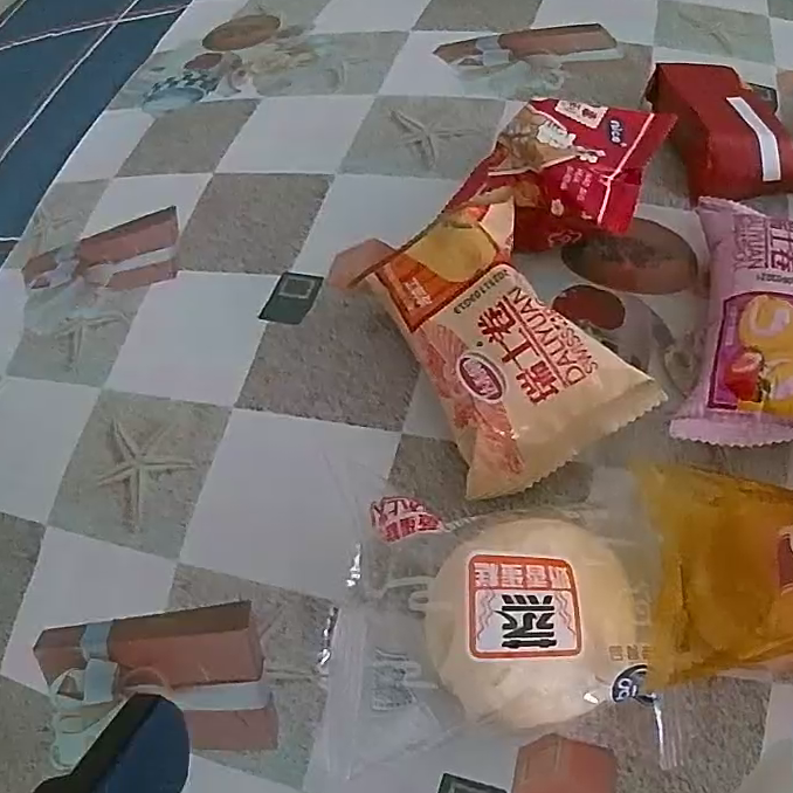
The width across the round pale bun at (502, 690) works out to 2 in.
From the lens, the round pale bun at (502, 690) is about 7 in away.
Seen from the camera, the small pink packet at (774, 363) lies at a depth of 8 in.
